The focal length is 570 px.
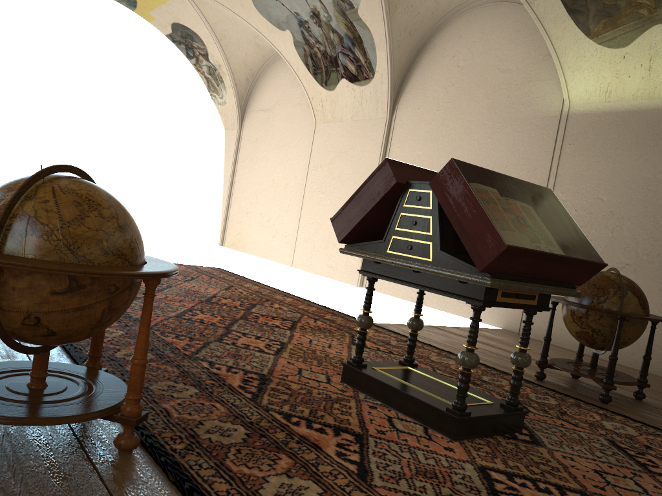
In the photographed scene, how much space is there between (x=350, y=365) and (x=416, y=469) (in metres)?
1.61

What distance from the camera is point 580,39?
9.58m

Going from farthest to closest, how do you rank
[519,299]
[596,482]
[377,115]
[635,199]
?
[377,115], [635,199], [519,299], [596,482]

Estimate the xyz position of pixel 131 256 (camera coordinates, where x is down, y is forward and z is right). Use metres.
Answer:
(-0.01, 2.96, -1.03)

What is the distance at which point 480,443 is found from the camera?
4050 millimetres

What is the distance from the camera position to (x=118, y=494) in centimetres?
259

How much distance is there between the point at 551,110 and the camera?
10.5m

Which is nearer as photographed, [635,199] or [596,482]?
[596,482]

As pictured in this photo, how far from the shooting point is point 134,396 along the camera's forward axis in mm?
2982

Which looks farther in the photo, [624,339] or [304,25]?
[304,25]

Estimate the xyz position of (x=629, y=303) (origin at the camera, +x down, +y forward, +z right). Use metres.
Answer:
(0.47, 6.16, 3.20)

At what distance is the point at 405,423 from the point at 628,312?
3.32 metres

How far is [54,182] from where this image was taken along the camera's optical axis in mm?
2836

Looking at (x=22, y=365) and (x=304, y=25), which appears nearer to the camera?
(x=22, y=365)

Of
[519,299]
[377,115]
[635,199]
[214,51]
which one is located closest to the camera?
[519,299]

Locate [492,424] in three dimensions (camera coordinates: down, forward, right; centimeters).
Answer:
(122, 423, 120)

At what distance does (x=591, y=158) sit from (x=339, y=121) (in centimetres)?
742

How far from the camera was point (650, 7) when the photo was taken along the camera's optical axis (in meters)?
8.55

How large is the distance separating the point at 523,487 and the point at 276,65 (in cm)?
1736

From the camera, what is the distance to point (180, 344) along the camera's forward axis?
537 cm

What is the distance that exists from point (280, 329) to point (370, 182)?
113 inches

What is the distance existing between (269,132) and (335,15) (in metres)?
5.75

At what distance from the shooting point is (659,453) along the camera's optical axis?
4.54 meters
